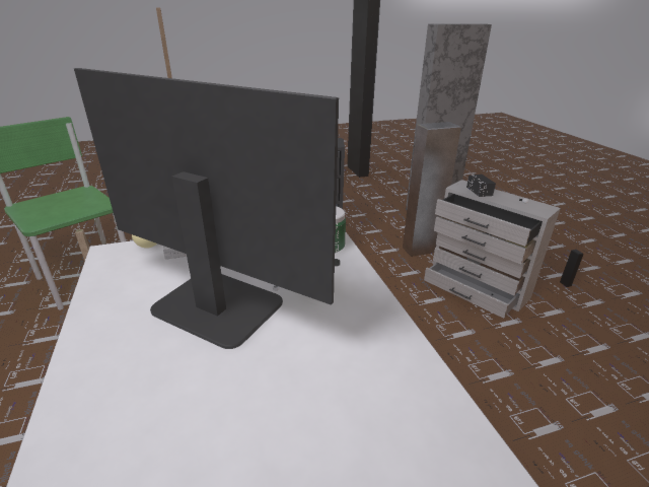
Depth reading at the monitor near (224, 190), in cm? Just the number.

65.9

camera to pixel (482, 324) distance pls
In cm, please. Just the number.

205.6

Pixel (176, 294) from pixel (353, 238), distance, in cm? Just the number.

203.2

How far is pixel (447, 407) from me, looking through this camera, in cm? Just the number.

61.8

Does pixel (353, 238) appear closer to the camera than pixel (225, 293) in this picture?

no

